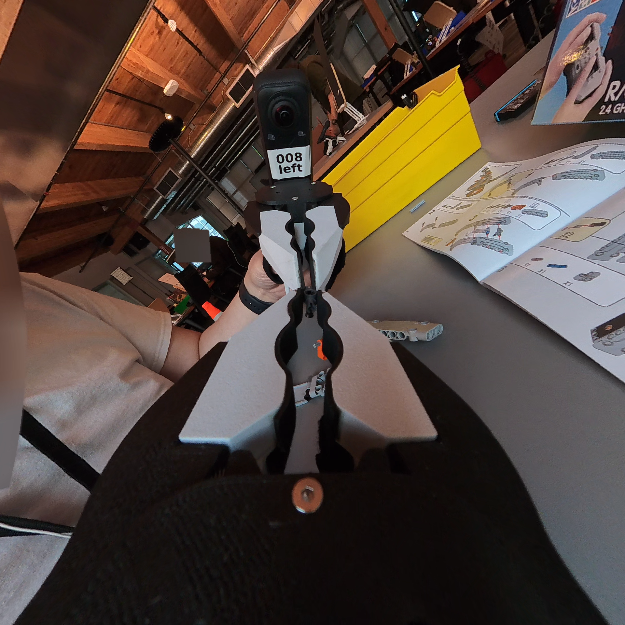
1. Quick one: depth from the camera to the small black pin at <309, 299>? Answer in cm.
Roughly 14cm from the viewpoint.
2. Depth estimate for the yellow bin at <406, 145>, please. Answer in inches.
Close to 14in.
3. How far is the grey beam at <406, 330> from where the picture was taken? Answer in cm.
20cm, roughly.
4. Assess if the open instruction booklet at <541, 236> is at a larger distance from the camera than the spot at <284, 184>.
nope
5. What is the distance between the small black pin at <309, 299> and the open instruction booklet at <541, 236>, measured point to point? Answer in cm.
17cm
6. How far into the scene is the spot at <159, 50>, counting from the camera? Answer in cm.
It's 396cm away.
